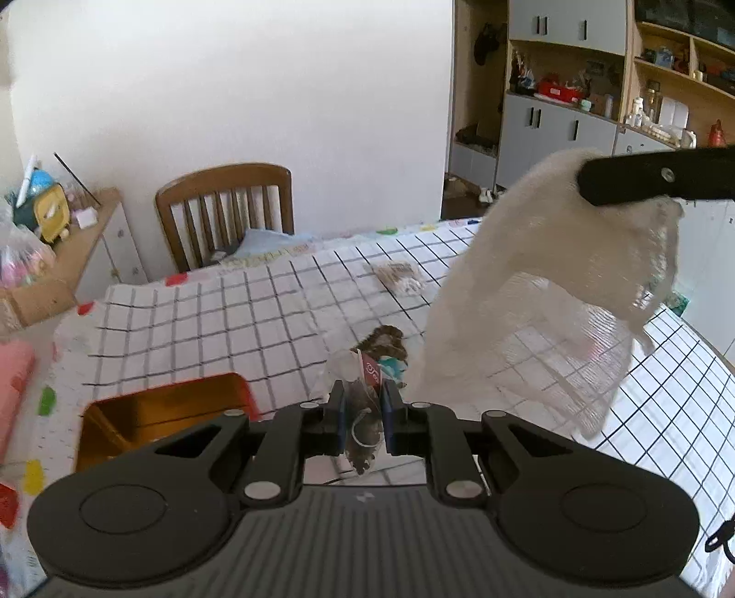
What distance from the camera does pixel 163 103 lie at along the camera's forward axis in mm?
786

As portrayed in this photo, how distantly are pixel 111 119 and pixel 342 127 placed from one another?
803 mm

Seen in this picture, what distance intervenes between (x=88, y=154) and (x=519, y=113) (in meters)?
2.61

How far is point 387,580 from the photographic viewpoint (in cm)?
3.8

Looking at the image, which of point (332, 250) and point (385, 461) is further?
point (332, 250)

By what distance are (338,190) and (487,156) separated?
6.295 feet

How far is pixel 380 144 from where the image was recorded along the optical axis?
1.21m

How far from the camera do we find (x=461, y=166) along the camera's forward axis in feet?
9.41

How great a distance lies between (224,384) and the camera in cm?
29.3

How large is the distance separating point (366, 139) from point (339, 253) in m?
0.81

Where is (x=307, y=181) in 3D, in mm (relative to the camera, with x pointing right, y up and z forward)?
(-204, 449, 1177)

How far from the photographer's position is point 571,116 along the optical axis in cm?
169.9

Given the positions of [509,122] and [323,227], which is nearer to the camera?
[323,227]

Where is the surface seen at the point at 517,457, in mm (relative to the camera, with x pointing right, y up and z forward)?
(35, -34, 67)

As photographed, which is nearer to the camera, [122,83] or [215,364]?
[215,364]

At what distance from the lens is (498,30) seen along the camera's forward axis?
2076 millimetres

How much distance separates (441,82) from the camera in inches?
44.69

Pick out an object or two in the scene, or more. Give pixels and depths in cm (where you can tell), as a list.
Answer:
- sheer white mesh pouch (528, 299)
- clear mesh tea bag (365, 437)
- packet (398, 277): 47.4 cm
- wooden chair (225, 207): 105.0 cm
- checked tablecloth (221, 322): 43.1 cm
- open golden tin (156, 414): 28.6 cm
